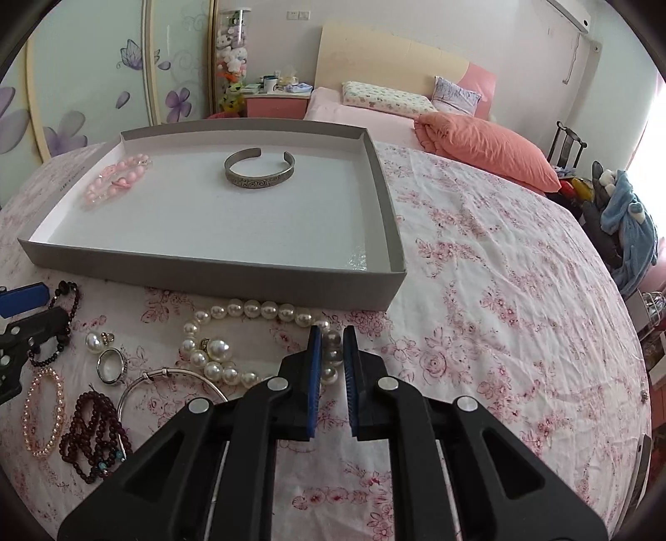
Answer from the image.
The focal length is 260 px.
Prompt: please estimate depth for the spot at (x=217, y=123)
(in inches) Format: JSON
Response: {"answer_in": 9.4}

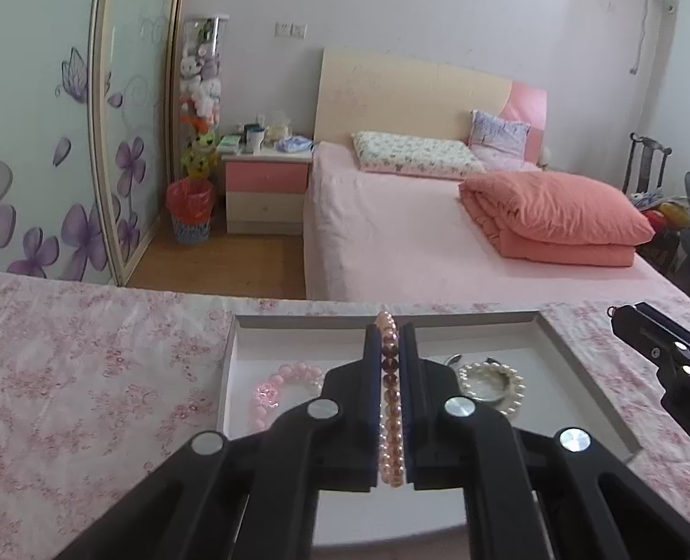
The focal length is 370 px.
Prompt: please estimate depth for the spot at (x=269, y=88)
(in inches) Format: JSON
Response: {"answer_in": 74.7}

